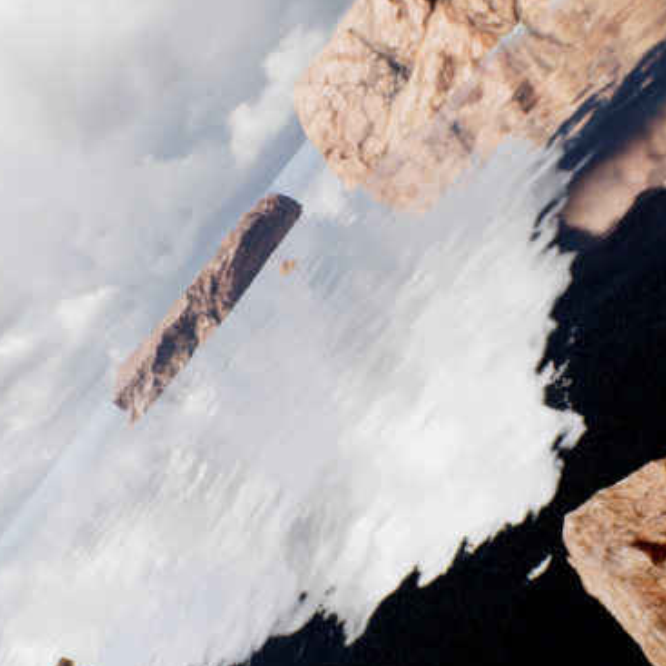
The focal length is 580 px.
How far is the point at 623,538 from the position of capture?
1113 inches

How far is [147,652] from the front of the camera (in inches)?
2536

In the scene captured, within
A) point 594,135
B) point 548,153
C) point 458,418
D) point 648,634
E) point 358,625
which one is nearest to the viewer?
point 648,634

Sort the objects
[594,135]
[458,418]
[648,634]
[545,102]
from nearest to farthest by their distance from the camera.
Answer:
[648,634] → [458,418] → [594,135] → [545,102]

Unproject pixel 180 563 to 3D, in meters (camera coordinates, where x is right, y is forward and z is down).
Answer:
(-20.93, 75.49, 31.77)

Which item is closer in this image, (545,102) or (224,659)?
(224,659)

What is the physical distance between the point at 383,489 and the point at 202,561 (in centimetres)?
3296

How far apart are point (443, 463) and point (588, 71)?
57.5 m

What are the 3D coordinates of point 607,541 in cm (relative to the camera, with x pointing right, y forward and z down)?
(1320, 2868, 1025)

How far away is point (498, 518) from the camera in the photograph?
122 feet

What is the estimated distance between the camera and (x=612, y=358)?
39555 mm

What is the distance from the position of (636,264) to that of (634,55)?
37.7 m

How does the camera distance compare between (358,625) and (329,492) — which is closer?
(358,625)

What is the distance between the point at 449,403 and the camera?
50.9 metres

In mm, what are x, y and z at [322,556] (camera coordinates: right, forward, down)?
(-1008, 49772, 19843)

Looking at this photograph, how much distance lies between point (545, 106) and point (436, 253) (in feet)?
80.1

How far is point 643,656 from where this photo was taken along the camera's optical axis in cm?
2527

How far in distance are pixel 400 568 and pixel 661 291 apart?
83.8ft

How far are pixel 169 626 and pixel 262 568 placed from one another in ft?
59.4

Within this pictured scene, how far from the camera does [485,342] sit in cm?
5323

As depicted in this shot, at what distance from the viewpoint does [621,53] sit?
7350 centimetres

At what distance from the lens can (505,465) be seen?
40.2 meters
